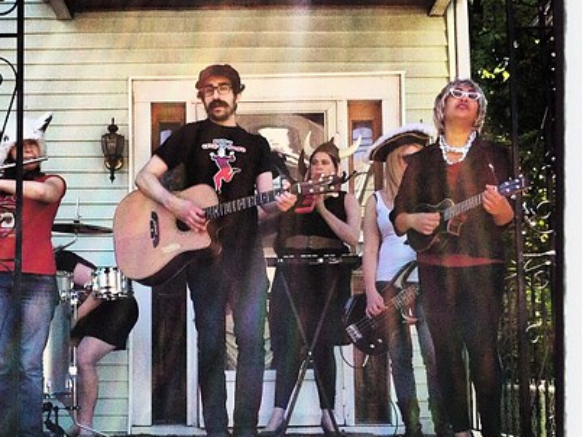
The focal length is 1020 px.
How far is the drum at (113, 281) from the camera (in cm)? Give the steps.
Opposite edges: (89, 285), (131, 285)
Real span ~ 21.5 cm
Span in pixels = 131 - 89 = 42 px
Distance = focal length * real span / span in pixels = 1020 * 21.5 / 42 = 522.1 cm
